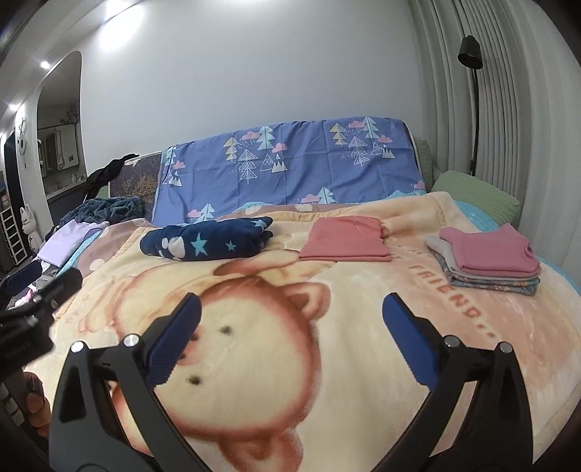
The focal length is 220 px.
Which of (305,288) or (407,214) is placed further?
(407,214)

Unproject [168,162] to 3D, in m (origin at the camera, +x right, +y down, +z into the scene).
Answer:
(-0.710, -0.401, 1.112)

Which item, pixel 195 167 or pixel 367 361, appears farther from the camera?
pixel 195 167

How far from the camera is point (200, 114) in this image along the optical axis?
113.9 cm

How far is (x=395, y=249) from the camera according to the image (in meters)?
0.480

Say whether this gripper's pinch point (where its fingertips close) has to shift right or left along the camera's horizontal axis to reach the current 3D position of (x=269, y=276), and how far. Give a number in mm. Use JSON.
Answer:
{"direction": "left", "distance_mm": 41}

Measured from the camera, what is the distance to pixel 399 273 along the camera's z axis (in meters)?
0.348

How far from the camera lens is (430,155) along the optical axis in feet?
3.657

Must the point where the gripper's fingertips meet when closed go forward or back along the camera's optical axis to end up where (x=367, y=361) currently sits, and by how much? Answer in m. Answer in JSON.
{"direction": "forward", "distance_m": 0.073}

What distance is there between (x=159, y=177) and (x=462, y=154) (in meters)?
1.753

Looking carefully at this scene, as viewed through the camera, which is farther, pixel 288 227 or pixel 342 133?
pixel 342 133

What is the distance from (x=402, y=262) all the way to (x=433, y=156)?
123.5 centimetres

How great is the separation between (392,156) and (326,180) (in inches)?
15.43

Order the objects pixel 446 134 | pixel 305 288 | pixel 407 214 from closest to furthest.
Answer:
pixel 305 288 < pixel 407 214 < pixel 446 134

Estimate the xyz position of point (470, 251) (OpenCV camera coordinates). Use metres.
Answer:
(0.288, 0.031, 0.273)

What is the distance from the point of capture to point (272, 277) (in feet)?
1.317

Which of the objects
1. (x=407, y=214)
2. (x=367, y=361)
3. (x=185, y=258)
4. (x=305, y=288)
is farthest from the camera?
(x=407, y=214)

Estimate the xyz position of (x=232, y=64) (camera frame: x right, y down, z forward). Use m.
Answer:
(-0.354, -1.017, 1.045)

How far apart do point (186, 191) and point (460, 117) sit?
1.586 metres

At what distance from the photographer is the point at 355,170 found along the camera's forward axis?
1.069 meters

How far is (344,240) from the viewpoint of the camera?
1.682 feet

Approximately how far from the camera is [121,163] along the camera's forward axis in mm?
1095

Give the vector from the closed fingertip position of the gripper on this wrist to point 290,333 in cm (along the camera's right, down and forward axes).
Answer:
(-0.2, 9.3, 13.6)

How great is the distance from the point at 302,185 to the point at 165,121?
0.987 m

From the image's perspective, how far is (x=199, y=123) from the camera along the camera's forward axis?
115.6 centimetres

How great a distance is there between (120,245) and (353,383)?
0.840 m

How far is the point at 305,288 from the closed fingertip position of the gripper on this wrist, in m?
0.233
